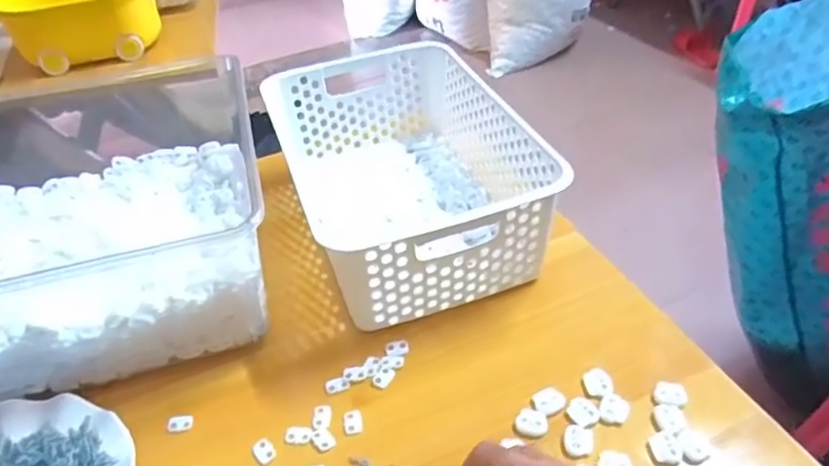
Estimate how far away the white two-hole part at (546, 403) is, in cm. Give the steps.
Edge pixels: (531, 401), (566, 401)
Physical size ≈ 2.6 cm
Size in pixels = 566 - 531 = 35 px
Focal length ≈ 630 px
Distance from the camera = focal length * physical size / size in pixels = 630 * 2.6 / 35 = 46.8 cm
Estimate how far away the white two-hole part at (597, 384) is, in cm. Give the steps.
Edge pixels: (581, 382), (613, 382)
Physical size ≈ 2.4 cm
Size in pixels = 613 - 581 = 32 px
Distance from the camera = focal length * physical size / size in pixels = 630 * 2.4 / 32 = 47.2 cm
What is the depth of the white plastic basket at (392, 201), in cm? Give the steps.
Edge pixels: (386, 49), (477, 300)
Physical size ≈ 25.7 cm
Size in pixels = sqrt((477 - 386)^2 + (300 - 49)^2) = 267 px
Distance from the camera = focal length * physical size / size in pixels = 630 * 25.7 / 267 = 60.6 cm
